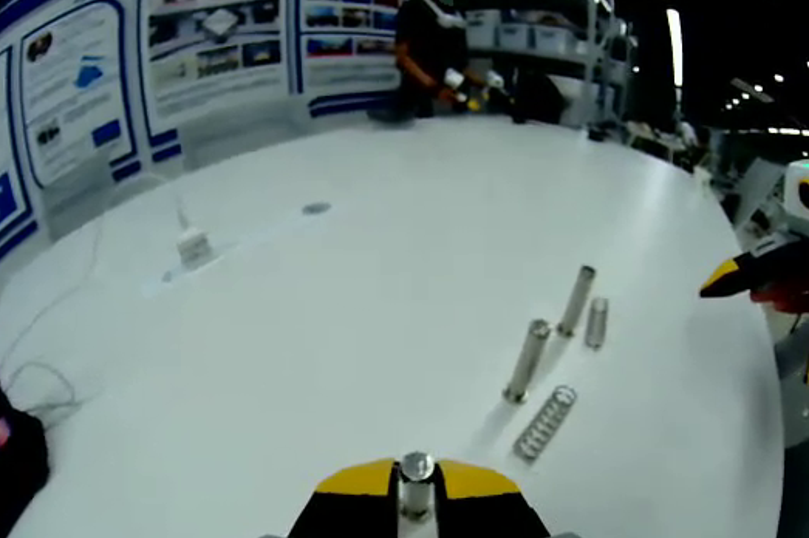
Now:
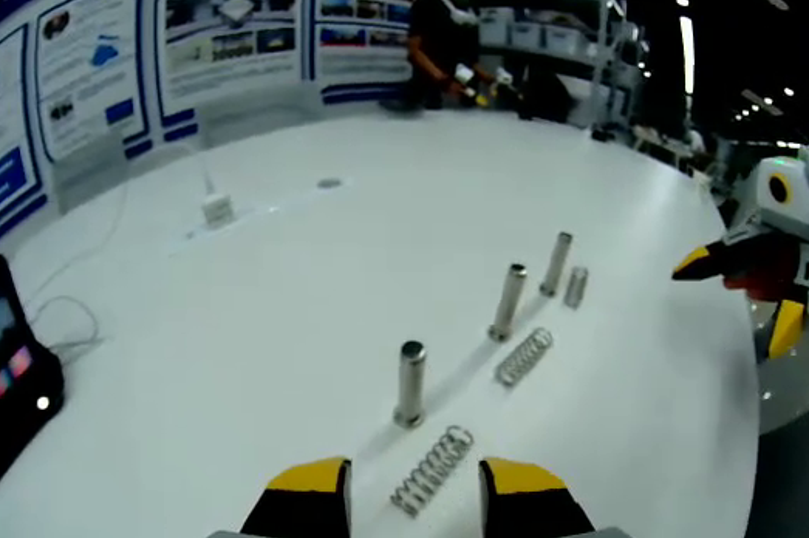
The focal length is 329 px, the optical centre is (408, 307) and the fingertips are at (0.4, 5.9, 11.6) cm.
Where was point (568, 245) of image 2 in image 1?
[591, 280]
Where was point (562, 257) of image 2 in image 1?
[584, 294]
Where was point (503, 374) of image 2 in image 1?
[525, 448]
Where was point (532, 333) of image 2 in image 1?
[554, 392]
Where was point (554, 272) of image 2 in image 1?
[574, 311]
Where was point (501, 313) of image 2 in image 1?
[520, 374]
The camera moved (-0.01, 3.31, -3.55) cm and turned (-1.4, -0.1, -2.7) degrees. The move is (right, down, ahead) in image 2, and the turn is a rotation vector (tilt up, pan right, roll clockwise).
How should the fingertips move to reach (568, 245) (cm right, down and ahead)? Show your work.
In image 1: (591, 280)
Lens distortion: too large to triangulate
Depth ≈ 23.7 cm
Right of the camera ≈ 12.7 cm
Down from the camera ≈ -5.0 cm
Offset = (right, down, depth) − fingertips = (12.7, -5.0, 23.7) − (0.4, 5.9, 11.6) = (12.3, -10.9, 12.1) cm
If I closed now, would that point be between the fingertips? no
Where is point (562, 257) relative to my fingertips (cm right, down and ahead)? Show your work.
In image 1: (584, 294)
Lens distortion: too large to triangulate
Depth ≈ 24.5 cm
Right of the camera ≈ 12.5 cm
Down from the camera ≈ -4.1 cm
Offset = (right, down, depth) − fingertips = (12.5, -4.1, 24.5) − (0.4, 5.9, 11.6) = (12.1, -10.0, 12.9) cm
If I closed now, would that point be between the fingertips? no
